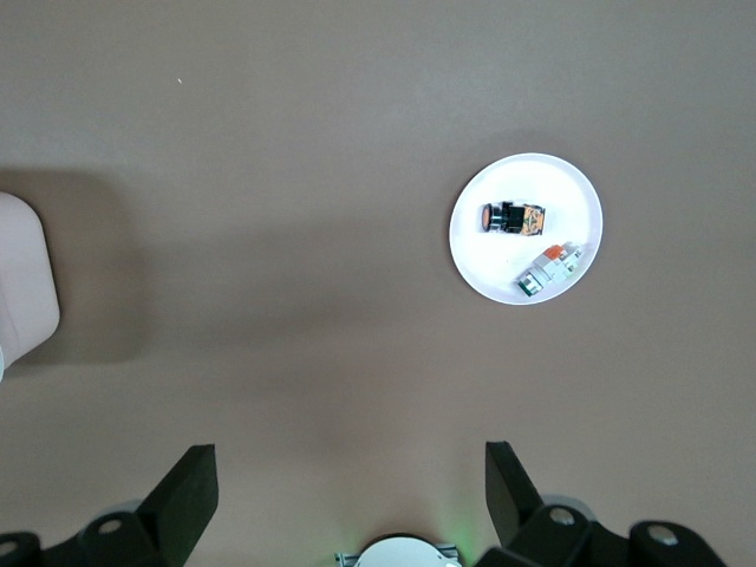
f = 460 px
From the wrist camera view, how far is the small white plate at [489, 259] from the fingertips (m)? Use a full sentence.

The small white plate at [489, 259] sits 0.447 m from the gripper's fingertips.

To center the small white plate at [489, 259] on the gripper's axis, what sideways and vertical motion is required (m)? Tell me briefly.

Move 0.152 m right and 0.044 m up.

